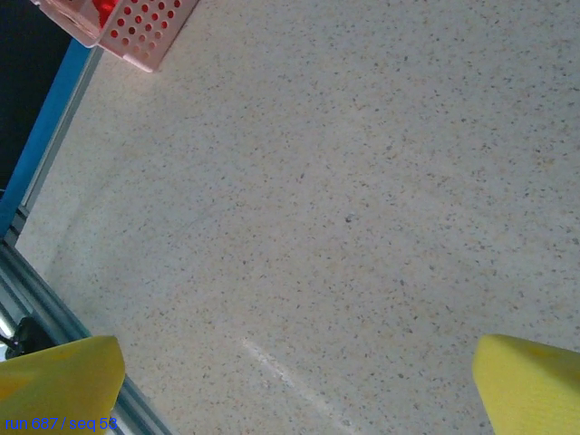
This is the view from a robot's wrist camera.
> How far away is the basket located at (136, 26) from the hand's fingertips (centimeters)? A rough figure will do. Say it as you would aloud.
Forty-five centimetres.
